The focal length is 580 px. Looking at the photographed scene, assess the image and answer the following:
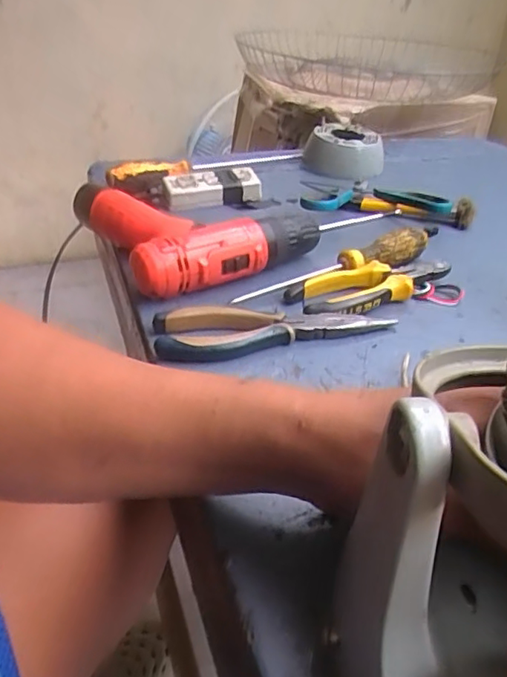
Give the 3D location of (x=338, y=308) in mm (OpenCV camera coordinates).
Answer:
(70, -24, 467)

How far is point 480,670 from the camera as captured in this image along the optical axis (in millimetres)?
222

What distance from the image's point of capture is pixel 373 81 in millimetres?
993

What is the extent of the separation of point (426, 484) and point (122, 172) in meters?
0.64

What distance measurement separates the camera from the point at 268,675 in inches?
9.84

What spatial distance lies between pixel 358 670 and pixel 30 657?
0.873 feet

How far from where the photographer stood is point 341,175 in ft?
2.48

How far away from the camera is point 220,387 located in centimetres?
27.2

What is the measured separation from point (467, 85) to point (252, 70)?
1.567ft

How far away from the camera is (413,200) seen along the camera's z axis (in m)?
0.64

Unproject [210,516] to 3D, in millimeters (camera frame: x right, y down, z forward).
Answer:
(-23, 96, 313)

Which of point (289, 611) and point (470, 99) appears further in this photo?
point (470, 99)

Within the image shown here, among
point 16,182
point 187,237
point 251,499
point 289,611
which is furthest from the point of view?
point 16,182

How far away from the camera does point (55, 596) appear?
0.41 meters

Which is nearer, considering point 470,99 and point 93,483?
point 93,483

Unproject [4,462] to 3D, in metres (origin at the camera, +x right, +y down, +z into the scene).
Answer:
(-0.125, 0.062, 0.293)

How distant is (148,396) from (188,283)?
21.6 centimetres

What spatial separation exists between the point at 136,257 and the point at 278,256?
136mm

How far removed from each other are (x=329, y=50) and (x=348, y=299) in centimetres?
126.9

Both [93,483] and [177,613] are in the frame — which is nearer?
[93,483]

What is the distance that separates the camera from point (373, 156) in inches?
29.39

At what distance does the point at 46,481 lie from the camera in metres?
0.30

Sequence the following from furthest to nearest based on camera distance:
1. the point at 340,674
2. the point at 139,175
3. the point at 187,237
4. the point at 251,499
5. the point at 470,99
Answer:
the point at 470,99 → the point at 139,175 → the point at 187,237 → the point at 251,499 → the point at 340,674
